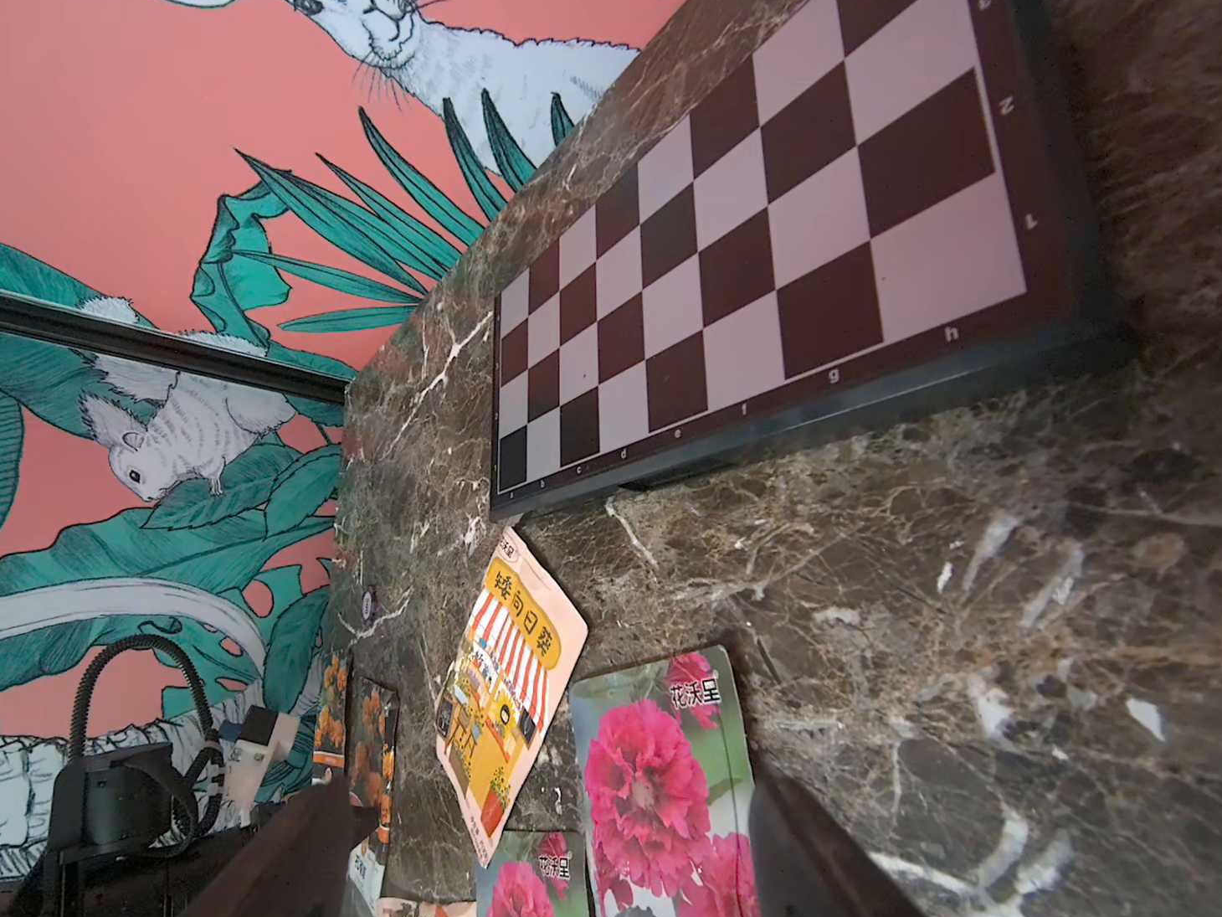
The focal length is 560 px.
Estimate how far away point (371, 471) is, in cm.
65.2
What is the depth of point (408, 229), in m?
0.523
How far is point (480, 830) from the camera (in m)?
0.359
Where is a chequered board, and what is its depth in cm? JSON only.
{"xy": [803, 239], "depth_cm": 19.1}
